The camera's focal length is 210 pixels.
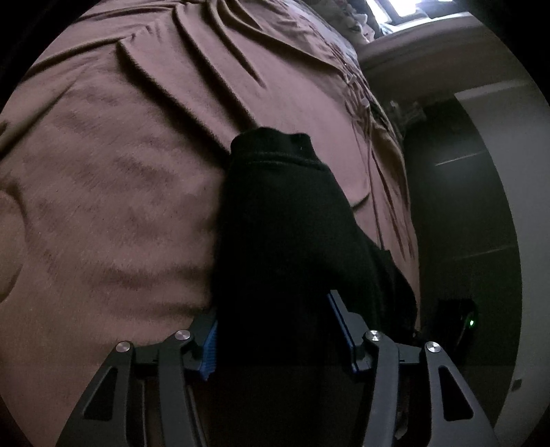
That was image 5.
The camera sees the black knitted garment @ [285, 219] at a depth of 10.8 cm.
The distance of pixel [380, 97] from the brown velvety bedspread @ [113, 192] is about 165.5 cm.
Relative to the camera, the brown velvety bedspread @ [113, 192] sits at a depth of 7.6 cm.
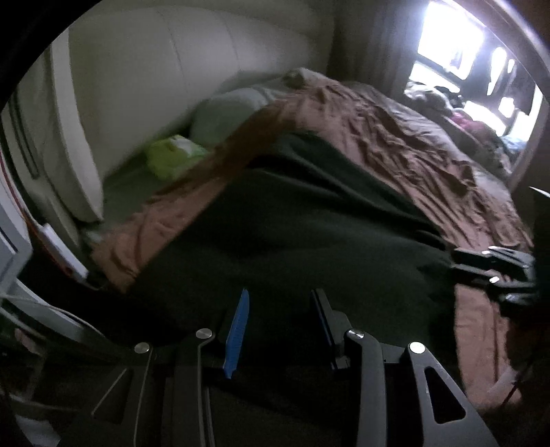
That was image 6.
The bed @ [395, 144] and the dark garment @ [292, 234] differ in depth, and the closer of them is the dark garment.
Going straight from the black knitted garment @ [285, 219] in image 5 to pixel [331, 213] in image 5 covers 3.2 cm.
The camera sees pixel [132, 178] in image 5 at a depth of 8.4 cm.
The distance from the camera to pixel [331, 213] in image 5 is 12.3 cm.
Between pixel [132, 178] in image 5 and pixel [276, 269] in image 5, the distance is 8.6 cm.
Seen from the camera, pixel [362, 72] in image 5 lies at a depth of 97.3 cm.
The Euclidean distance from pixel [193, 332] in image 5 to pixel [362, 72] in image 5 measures 155.1 cm.
